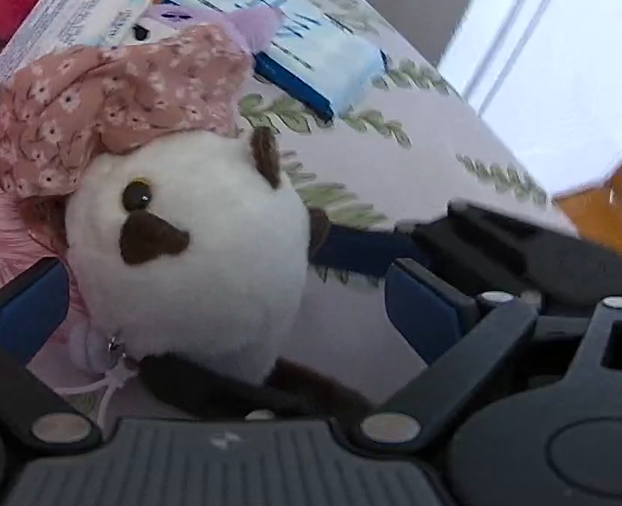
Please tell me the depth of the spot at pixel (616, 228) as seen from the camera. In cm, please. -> 140 centimeters
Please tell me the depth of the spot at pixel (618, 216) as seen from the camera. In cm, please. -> 144 centimeters
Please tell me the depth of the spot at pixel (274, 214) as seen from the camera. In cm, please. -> 15 centimeters
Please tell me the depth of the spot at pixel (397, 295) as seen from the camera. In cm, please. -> 13 centimeters
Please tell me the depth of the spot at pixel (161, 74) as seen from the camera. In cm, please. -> 14 centimeters
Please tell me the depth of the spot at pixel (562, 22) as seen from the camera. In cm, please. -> 75 centimeters
